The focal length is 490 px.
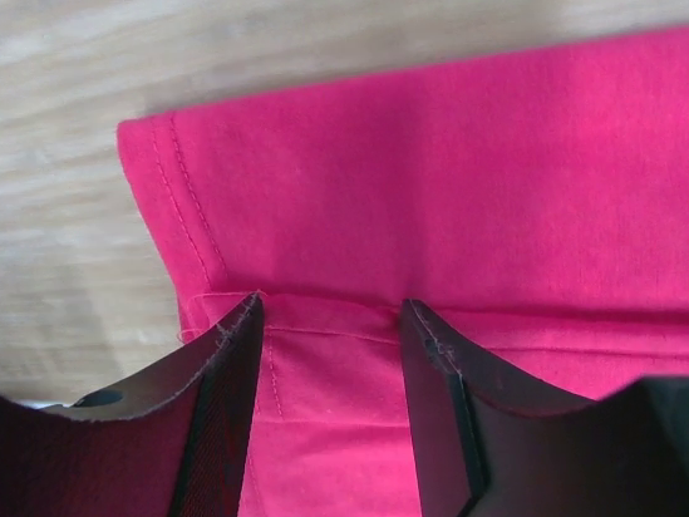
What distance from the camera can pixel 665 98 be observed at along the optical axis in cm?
11.1

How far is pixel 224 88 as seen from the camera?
144 mm

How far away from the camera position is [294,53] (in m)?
0.134

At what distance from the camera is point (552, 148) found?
0.122 m

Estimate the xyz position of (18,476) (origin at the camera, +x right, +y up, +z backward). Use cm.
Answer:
(-2.7, -1.8, -4.0)

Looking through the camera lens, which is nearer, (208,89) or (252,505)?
(208,89)

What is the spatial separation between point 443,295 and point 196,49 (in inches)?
4.02

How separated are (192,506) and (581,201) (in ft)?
0.362

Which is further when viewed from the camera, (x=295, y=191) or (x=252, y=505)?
(x=252, y=505)

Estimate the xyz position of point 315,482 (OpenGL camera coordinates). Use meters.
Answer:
(-0.011, -0.086, -0.191)

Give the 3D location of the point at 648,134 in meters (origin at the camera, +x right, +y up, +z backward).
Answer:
(0.072, 0.029, -0.115)

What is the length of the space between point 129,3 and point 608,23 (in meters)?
0.129

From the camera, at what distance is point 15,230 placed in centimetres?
18.8

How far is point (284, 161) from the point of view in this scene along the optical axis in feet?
0.467

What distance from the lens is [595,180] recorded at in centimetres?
12.2

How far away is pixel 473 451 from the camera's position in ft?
0.241

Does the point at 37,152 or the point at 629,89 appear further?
the point at 37,152

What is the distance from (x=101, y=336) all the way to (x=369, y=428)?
11.2 cm

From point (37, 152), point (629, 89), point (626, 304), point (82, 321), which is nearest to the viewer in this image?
point (629, 89)

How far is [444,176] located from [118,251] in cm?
12.0

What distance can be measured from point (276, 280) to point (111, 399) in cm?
8.7

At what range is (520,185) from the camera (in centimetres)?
12.7

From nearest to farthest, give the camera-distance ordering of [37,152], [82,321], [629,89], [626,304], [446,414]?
[446,414], [629,89], [626,304], [37,152], [82,321]
